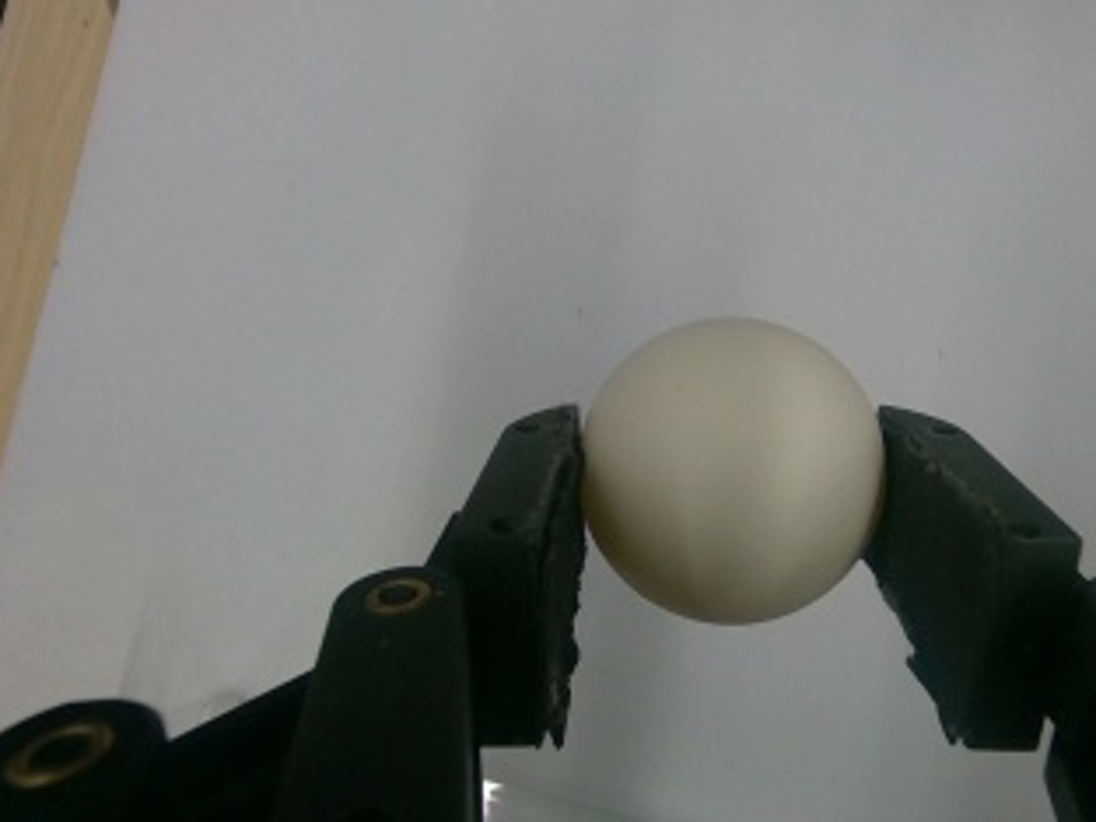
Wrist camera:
<question>Checking: how far is the cream smooth ball from my camera right now?</question>
<answer>0.079 m</answer>
<question>In the real world, how wide is the cream smooth ball?</question>
<answer>0.033 m</answer>
